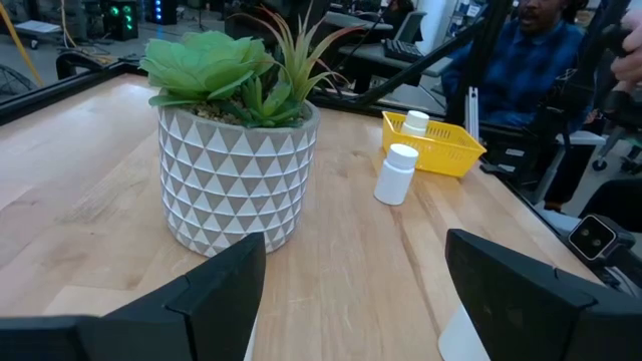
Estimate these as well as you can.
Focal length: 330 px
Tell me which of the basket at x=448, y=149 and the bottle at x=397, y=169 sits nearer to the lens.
bottle
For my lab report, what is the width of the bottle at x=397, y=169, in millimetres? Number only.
37
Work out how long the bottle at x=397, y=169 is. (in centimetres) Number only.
7.6
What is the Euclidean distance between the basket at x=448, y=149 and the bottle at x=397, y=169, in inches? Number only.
5.8
